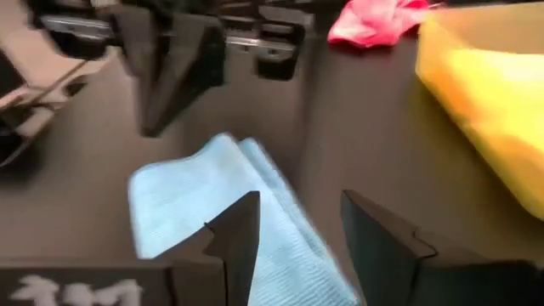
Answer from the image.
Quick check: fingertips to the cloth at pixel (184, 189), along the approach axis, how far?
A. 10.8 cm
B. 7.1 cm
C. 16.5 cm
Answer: A
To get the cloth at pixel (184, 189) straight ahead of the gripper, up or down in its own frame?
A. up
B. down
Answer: B
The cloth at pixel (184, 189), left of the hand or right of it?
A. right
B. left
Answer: B
